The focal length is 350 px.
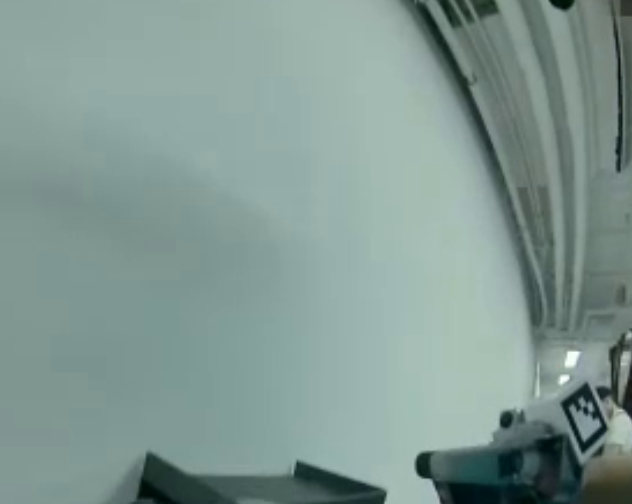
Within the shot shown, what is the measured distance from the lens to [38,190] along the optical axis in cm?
16.8

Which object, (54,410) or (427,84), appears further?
(427,84)

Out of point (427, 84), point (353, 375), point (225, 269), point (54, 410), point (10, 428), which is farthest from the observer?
point (427, 84)

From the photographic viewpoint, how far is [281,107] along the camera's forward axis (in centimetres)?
41.9

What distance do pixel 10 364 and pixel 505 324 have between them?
1971 millimetres

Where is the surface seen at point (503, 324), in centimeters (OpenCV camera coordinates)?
(89.7, 30.3, 167.5)

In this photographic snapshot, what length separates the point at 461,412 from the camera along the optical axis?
94.2 centimetres

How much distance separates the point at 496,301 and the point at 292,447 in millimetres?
1439

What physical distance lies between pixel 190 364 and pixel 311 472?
0.578ft

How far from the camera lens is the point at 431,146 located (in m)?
0.985

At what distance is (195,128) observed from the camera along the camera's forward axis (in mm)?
294

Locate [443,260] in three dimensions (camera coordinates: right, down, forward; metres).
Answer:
(0.305, 0.013, 0.887)

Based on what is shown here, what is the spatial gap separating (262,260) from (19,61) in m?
0.255

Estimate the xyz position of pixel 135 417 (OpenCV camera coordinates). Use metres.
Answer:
(-0.116, 0.110, 0.193)

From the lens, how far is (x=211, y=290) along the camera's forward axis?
0.272m

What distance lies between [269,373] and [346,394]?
15.6 centimetres

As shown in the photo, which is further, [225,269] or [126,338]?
[225,269]

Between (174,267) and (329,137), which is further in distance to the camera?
(329,137)

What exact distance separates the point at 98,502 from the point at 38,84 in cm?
29.0

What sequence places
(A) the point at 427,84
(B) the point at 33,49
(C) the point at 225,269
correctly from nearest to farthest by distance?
(B) the point at 33,49 < (C) the point at 225,269 < (A) the point at 427,84

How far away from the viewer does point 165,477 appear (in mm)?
173

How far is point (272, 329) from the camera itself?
32.7 cm

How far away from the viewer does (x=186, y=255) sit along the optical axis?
257 mm
